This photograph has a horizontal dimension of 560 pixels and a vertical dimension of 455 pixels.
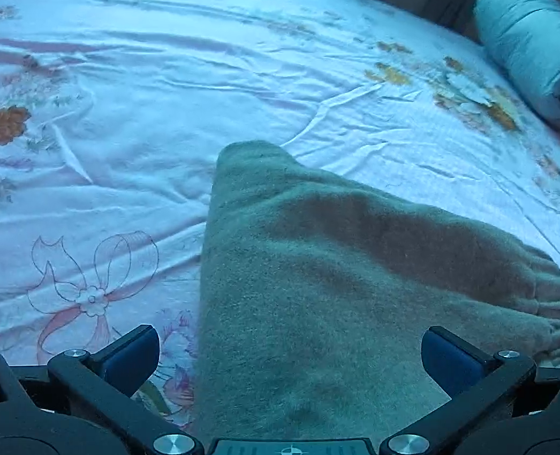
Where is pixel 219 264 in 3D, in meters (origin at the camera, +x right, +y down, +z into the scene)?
(-0.037, 0.023, 0.239)

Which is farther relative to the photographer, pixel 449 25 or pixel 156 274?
pixel 449 25

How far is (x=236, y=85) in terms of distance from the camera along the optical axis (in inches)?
17.85

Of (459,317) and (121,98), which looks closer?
(459,317)

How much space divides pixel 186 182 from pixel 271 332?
0.563 feet

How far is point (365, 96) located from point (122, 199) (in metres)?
0.384

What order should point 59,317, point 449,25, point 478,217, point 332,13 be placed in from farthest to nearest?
point 449,25 > point 332,13 > point 478,217 > point 59,317

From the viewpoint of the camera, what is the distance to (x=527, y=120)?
0.787 metres

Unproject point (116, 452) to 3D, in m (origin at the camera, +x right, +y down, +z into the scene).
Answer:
(-0.028, 0.038, 0.056)

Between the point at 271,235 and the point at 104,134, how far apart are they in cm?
20.4

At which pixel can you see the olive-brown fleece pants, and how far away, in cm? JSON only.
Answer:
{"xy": [345, 281], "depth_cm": 24.6}

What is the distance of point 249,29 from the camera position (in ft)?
1.919

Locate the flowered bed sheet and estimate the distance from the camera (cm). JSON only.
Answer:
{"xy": [88, 66], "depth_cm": 40.8}

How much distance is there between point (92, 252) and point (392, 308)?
0.208 metres

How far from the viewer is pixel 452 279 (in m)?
0.276

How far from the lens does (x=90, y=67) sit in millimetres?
406

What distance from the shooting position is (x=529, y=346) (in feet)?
0.800

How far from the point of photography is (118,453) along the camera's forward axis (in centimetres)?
5.5

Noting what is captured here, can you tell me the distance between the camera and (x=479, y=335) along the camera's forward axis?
0.245 meters
